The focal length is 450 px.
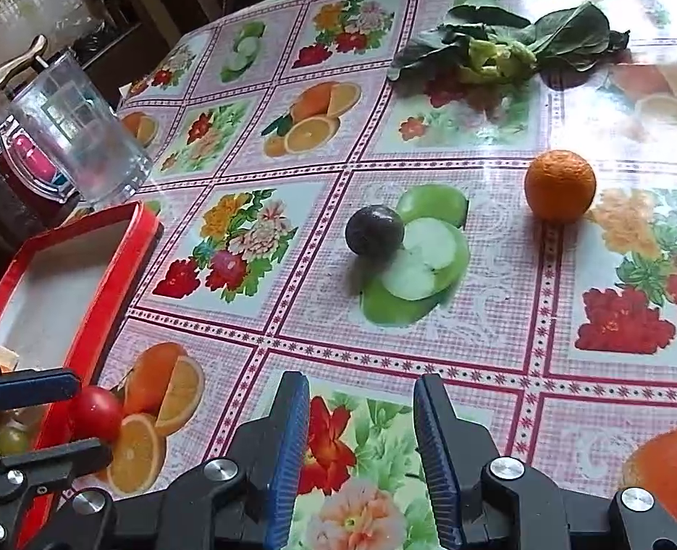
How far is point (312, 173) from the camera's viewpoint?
0.288 metres

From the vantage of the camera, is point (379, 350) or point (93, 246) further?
point (93, 246)

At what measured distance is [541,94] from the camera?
0.247 m

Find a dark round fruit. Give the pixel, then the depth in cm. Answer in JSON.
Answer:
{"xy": [375, 229], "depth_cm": 20.7}

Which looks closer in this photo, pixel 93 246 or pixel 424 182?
pixel 424 182

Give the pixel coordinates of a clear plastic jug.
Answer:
[82,133]

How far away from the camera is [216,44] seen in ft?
1.532

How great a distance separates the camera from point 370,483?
152 mm

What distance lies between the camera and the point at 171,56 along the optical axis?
49.0 centimetres

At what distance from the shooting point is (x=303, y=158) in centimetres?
30.4

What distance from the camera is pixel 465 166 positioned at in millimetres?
237

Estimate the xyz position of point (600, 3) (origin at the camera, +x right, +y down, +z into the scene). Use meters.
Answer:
(0.207, -0.217, 0.261)

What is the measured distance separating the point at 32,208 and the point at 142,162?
10.70 inches

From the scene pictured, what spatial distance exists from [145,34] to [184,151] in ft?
4.565

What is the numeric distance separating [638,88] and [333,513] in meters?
0.286

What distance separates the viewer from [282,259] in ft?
0.811

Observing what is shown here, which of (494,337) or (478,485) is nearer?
(478,485)

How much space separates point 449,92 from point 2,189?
0.815m

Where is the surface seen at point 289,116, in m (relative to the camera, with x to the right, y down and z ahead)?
(-0.041, -0.131, 0.352)
